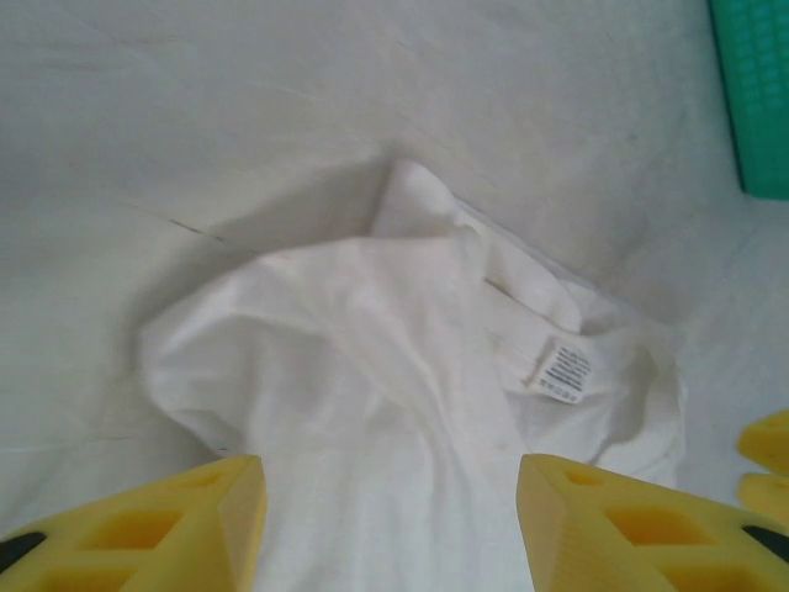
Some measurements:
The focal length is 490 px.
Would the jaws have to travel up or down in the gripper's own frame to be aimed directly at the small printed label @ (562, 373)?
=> Down.
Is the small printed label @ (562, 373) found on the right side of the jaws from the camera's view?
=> Yes.
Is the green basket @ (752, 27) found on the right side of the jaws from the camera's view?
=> Yes.
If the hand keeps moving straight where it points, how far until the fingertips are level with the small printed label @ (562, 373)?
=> 11.3 cm.
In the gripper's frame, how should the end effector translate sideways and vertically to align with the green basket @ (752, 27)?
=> 26.0 cm to the right, 9.5 cm up.
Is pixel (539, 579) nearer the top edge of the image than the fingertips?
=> No.
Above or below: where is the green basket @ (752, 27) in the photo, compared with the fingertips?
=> Above.
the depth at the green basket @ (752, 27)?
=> 34.2 cm.
